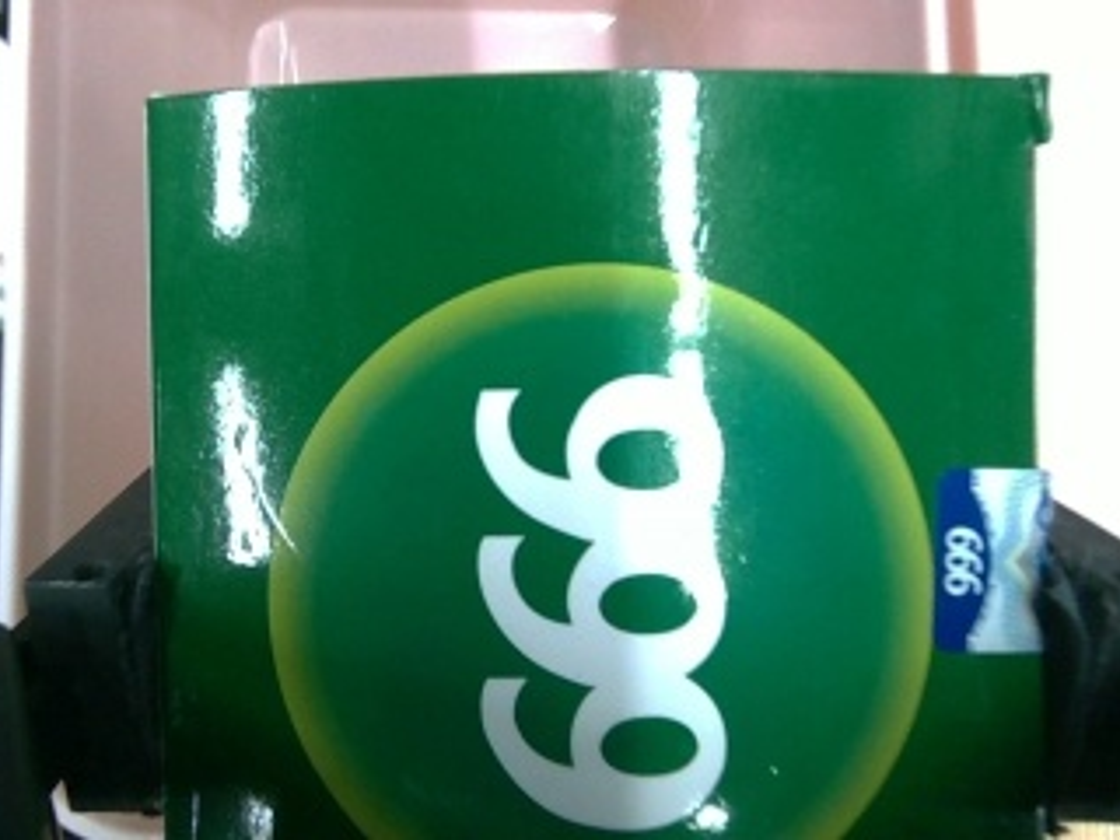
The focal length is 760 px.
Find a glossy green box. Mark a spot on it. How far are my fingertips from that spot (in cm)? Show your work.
Where the fingertips would meet: pixel (552, 463), depth ~ 11.2 cm
Glossy green box: pixel (593, 323), depth ~ 6.4 cm
Ahead = object depth - fingertip depth = 6.4 - 11.2 = -4.8 cm
Right of the fingertips ~ 0.0 cm
Down from the fingertips ~ -1.5 cm
Total distance = sqrt(ahead**2 + right**2 + down**2) = sqrt((-4.8)**2 + 0.0**2 + (-1.5)**2) = 5.0 cm
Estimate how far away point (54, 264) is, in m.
0.126
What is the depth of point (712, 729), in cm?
6.6
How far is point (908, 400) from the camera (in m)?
0.065
